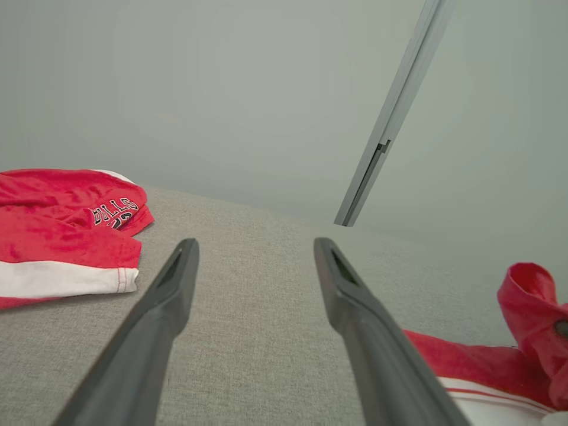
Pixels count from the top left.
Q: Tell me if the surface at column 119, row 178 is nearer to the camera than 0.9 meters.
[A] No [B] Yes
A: [B]
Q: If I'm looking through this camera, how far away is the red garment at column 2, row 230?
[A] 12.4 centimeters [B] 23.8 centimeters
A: [B]
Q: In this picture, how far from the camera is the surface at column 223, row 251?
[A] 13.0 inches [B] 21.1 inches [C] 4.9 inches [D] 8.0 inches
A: [A]
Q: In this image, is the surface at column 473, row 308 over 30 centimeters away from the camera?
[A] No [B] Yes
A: [B]
